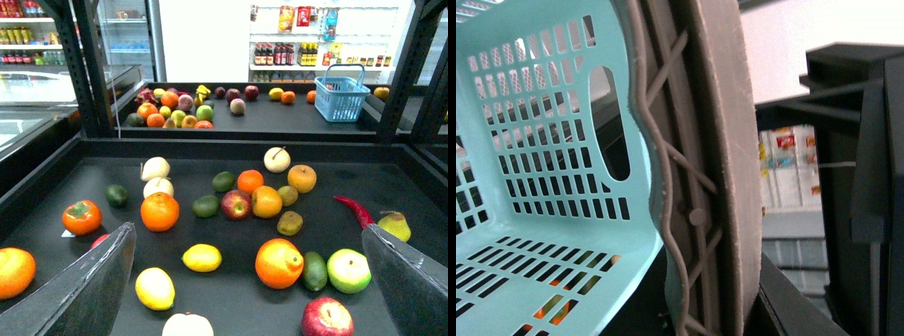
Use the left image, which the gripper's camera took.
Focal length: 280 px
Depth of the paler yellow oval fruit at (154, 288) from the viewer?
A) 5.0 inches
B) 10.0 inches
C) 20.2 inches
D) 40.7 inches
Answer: C
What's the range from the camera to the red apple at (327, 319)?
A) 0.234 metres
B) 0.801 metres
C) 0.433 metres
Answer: C
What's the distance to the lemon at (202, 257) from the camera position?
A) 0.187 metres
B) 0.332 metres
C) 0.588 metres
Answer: C
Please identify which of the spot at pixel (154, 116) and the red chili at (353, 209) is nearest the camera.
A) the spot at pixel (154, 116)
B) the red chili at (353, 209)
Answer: B
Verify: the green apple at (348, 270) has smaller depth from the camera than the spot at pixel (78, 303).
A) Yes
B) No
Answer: B
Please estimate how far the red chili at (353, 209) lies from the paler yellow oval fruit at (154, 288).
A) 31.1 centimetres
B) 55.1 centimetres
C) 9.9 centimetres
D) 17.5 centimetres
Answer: B
